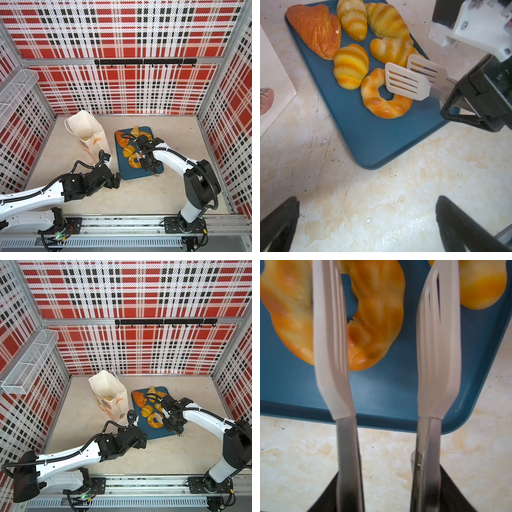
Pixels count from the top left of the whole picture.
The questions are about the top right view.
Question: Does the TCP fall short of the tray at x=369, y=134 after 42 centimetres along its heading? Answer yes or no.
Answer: No

